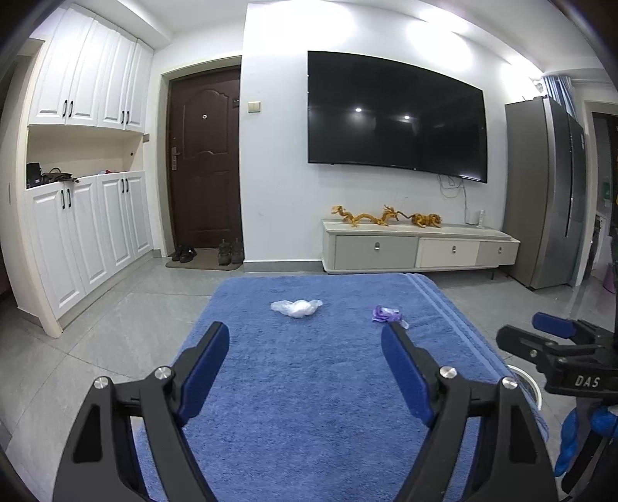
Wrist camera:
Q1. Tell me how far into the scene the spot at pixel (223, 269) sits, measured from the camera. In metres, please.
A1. 1.89

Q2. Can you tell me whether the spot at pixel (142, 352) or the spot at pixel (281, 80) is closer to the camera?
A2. spot at pixel (142, 352)

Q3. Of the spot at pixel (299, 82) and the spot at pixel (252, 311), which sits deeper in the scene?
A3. spot at pixel (299, 82)

